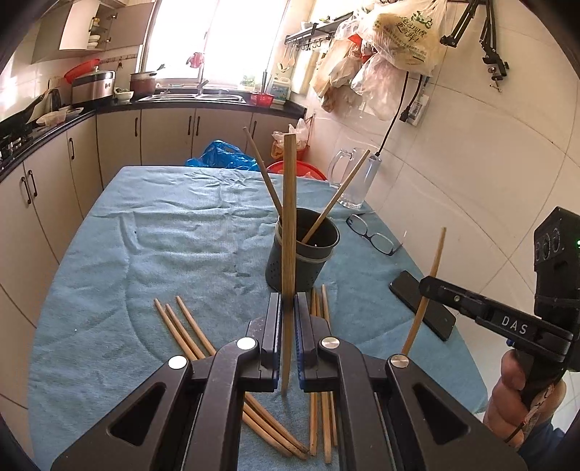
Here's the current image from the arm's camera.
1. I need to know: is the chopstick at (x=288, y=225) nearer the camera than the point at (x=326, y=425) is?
yes
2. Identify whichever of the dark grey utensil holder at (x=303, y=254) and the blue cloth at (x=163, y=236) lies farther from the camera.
the blue cloth
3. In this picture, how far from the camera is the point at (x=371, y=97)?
60.8cm
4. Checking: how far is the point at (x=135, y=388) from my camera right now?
15.1cm
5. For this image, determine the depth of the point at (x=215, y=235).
36.3cm
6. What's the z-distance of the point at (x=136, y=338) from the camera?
19.6cm
